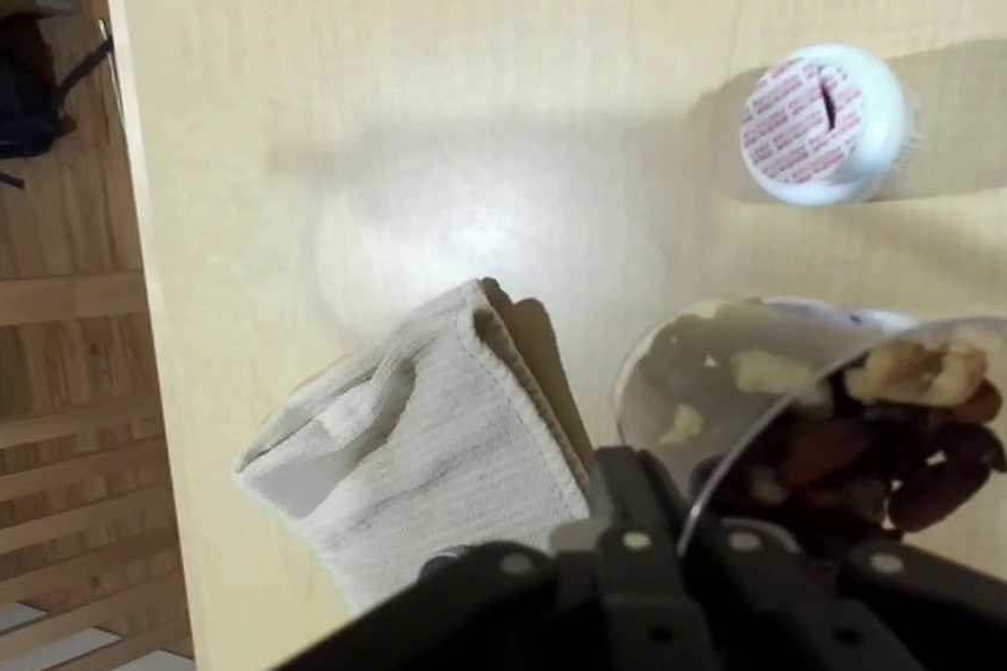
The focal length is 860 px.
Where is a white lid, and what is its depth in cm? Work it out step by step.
Pixel: (828, 121)
Edges: (740, 134), (910, 115)
Size in pixels = sqrt((910 - 740)^2 + (134 - 115)^2) = 171 px
Physical size ≈ 5.2 cm
Distance = focal length * physical size / size in pixels = 860 * 5.2 / 171 = 26.2 cm
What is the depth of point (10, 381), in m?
2.226
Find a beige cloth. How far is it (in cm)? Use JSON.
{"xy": [409, 460], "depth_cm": 46.2}
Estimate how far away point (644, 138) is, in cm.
37.8
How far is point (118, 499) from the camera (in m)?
0.795
